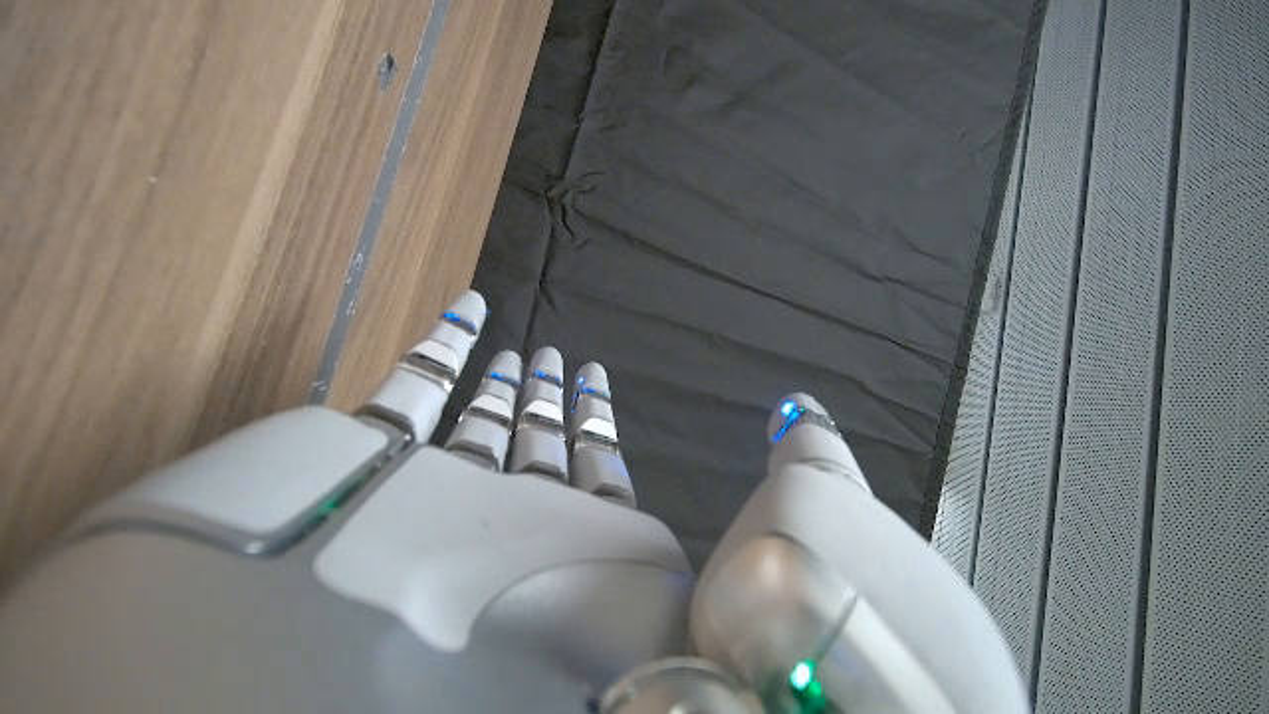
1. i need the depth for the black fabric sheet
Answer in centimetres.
69.9 cm
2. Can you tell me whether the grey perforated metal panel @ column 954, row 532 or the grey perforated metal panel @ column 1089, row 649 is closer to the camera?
the grey perforated metal panel @ column 1089, row 649
